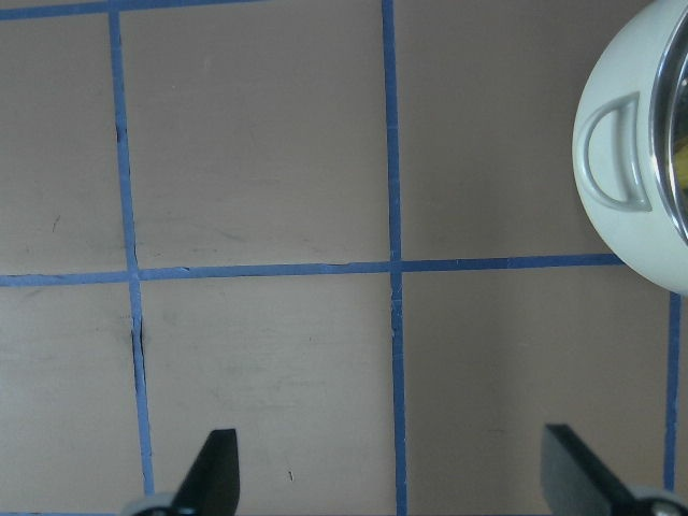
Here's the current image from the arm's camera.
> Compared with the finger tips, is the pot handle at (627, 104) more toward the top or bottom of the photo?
top
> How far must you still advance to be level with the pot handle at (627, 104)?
approx. 15.8 cm
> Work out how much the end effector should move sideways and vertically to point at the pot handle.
16.0 cm right, then 13.7 cm up
